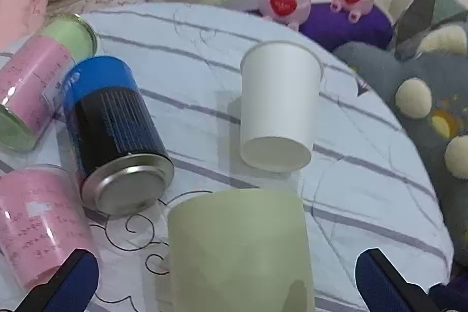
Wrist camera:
- Please compute the straight-line distance between the blue-and-black can at (118, 138) and the white paper cup at (277, 105). Use millimetres. Just the number.
= 109
- Wider than 30 mm? I mean the white paper cup at (277, 105). (Y/N)
= Y.
- Order the blue-and-black can at (118, 138) and the white paper cup at (277, 105) by distance to the camera: which is closest?
= blue-and-black can
- Farther one, the pink cup at (38, 224) or the round striped table at (363, 194)?
= round striped table
- Between the pink-green can at (30, 88) and the pale green cup at (242, 295), which is further from where the shot was taken?
= pink-green can
